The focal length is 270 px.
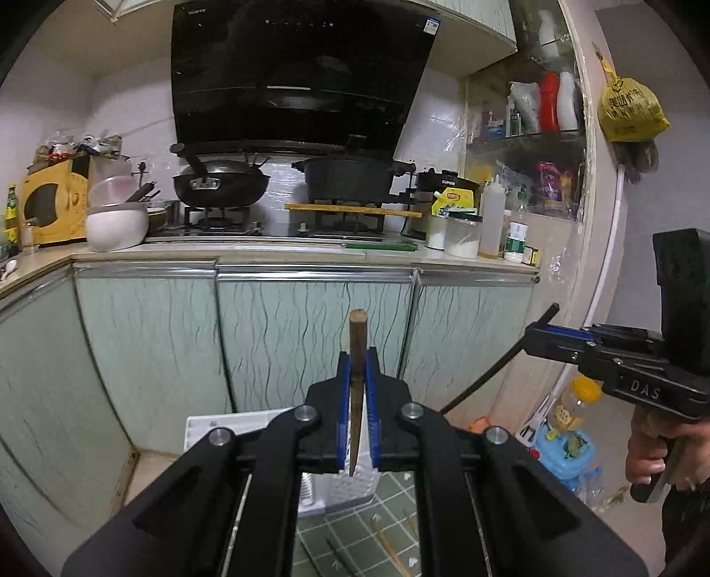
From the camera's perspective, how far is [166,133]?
0.802m

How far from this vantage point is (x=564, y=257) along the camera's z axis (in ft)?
1.980

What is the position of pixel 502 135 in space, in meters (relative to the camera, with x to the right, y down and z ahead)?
(0.592, -0.640, 0.846)

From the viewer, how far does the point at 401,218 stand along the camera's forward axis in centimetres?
112.1

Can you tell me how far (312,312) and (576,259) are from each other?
28.01 inches

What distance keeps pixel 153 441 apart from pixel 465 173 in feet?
5.462

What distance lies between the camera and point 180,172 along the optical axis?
0.880 m

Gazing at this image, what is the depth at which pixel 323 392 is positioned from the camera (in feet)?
0.303

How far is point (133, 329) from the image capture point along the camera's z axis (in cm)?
50.8

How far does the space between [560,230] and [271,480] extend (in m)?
0.869

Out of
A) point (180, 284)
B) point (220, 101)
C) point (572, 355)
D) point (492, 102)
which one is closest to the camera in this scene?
point (572, 355)

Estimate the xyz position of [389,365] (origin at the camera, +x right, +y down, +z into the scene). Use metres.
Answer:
(0.090, 0.185, 0.693)

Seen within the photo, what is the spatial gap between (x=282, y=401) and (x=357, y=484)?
41.3 cm

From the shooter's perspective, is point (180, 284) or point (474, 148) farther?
point (474, 148)

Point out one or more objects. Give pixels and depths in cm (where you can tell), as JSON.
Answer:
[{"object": "black wok", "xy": [222, 182], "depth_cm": 62.3}, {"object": "table", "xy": [266, 252], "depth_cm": 54.0}, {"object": "black chopstick", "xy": [493, 375]}, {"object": "yellow microwave", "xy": [50, 204]}, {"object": "dark pot", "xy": [346, 178], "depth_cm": 73.7}, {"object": "white bowl", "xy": [116, 228]}]

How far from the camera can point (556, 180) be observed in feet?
2.242

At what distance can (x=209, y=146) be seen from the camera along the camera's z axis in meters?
0.847

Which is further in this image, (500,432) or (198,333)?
(198,333)
